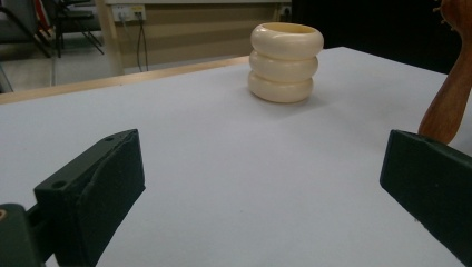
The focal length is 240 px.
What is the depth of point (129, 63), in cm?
149.9
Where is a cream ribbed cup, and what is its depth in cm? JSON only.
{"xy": [285, 61], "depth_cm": 33.0}
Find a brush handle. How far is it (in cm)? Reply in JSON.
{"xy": [444, 105], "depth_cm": 22.6}
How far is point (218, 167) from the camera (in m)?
0.242
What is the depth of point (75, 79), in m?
2.166
